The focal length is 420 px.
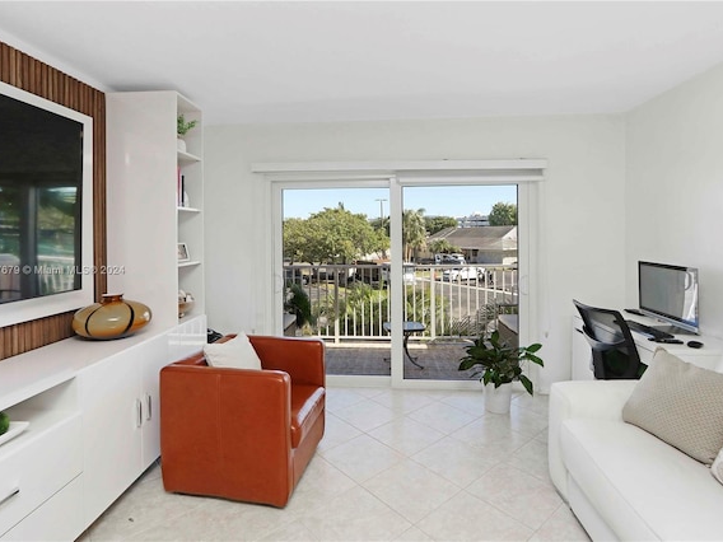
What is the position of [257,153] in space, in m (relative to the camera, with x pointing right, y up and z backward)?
(-0.90, 1.03, -3.70)

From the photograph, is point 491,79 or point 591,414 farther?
point 491,79

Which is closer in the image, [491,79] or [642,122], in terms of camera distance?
[491,79]

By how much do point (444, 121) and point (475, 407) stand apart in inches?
92.2

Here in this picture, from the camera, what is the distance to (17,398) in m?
1.53

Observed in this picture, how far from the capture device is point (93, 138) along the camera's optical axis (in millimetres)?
2542

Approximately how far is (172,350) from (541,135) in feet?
10.5

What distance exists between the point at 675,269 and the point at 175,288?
3119 millimetres

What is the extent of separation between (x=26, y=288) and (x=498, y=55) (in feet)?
8.78

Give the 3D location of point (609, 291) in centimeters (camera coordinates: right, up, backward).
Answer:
(206, -17, -348)

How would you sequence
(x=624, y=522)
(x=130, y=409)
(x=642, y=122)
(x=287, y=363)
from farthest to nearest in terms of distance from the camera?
1. (x=642, y=122)
2. (x=287, y=363)
3. (x=130, y=409)
4. (x=624, y=522)

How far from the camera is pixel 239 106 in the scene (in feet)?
10.5

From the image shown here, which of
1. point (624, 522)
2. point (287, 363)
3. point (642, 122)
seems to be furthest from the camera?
point (642, 122)

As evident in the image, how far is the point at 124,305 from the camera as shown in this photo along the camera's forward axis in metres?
2.33

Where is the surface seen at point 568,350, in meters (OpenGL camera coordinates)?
(1.74, -0.67, -3.53)

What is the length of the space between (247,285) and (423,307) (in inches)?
62.1

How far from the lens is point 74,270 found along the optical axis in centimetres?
233

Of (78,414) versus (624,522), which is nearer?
(624,522)

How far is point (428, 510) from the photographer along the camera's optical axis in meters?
2.01

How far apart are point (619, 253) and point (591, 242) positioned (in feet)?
0.81

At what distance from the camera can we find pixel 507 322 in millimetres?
3715

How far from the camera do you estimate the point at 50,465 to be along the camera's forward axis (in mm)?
1631

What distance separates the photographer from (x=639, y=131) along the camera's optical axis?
10.5ft
